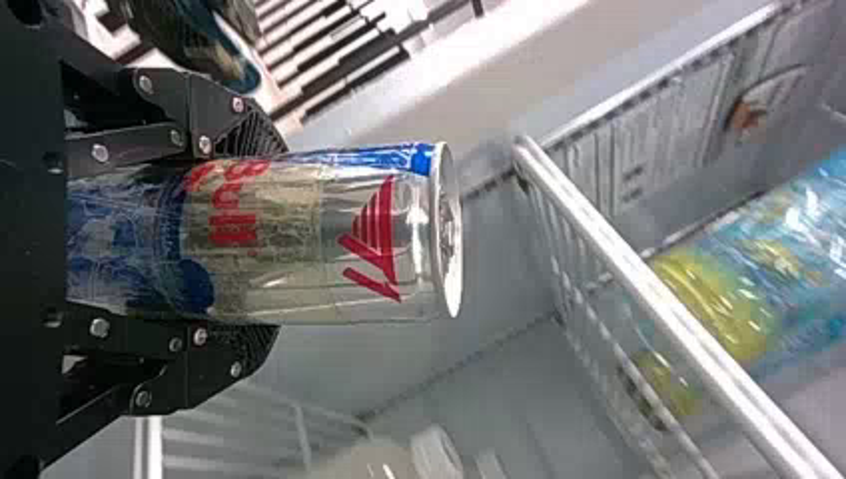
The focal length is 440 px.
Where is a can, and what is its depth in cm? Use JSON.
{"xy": [298, 238], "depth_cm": 11.5}
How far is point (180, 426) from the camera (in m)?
0.290
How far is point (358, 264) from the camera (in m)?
0.114
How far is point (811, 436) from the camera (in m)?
0.409
